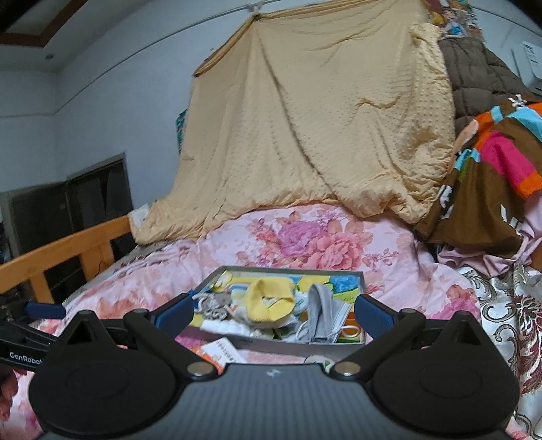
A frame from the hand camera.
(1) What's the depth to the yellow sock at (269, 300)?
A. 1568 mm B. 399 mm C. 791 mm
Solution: B
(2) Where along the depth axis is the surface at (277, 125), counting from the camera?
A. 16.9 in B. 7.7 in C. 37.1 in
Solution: C
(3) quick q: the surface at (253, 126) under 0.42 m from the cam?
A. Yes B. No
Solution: B
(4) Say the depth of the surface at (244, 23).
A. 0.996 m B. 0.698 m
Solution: A
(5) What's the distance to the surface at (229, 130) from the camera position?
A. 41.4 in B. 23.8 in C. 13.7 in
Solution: A
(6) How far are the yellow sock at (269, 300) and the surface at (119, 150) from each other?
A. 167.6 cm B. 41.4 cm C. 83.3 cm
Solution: A
